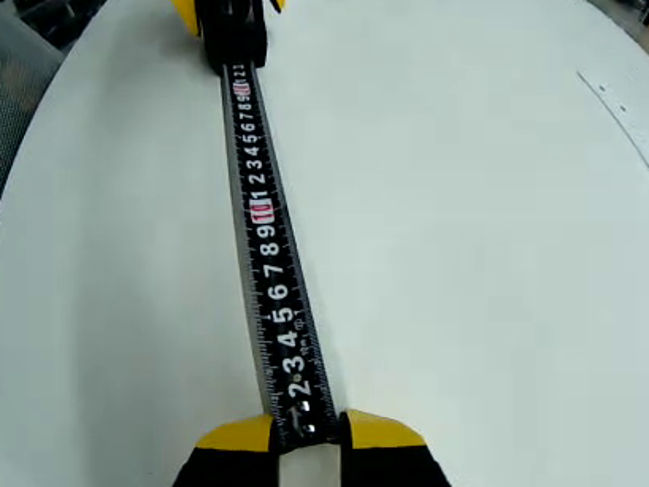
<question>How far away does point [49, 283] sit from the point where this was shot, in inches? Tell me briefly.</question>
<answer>Somewhere near 5.6 inches.</answer>
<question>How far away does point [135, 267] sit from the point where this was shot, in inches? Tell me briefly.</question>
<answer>Somewhere near 5.9 inches.</answer>
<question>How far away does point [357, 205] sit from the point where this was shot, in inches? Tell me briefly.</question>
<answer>Somewhere near 6.7 inches.</answer>
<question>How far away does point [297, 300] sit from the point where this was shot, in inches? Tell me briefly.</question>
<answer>Somewhere near 5.3 inches.</answer>
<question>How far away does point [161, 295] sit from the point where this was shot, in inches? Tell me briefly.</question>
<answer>Somewhere near 5.7 inches.</answer>
